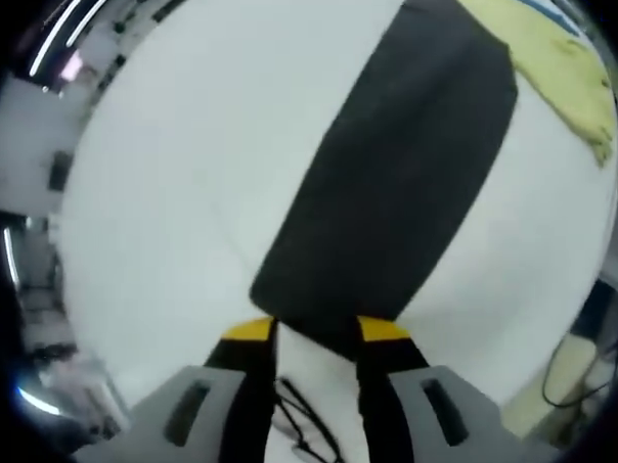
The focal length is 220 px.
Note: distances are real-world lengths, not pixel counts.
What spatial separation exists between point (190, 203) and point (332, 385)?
0.178 metres

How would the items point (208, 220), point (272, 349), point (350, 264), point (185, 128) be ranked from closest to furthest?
point (272, 349) < point (350, 264) < point (208, 220) < point (185, 128)

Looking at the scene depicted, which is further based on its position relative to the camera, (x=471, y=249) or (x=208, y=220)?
(x=208, y=220)

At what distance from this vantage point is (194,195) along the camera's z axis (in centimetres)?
16.4

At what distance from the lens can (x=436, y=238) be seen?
10.7 centimetres

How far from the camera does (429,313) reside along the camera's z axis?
10.7cm

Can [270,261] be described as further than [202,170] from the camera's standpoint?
No

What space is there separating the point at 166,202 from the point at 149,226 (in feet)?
0.123

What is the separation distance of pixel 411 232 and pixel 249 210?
4.16 inches

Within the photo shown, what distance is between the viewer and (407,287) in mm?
111

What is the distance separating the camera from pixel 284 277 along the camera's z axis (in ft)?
0.436

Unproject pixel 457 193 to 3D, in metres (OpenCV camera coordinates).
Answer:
(0.086, -0.022, 0.104)

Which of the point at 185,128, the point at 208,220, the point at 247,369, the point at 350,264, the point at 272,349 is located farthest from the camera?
the point at 185,128

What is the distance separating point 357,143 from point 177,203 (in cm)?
15.9

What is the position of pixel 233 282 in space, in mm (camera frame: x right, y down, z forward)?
(-54, 36, 146)

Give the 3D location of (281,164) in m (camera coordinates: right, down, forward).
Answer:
(-0.018, -0.045, 0.141)

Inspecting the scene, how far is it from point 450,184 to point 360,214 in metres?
0.059

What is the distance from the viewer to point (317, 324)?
0.424 feet

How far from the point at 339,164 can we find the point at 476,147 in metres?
0.093

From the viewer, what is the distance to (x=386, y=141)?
0.122m

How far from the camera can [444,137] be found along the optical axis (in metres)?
0.113

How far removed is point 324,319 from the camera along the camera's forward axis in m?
0.130

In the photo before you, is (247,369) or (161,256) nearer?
(247,369)
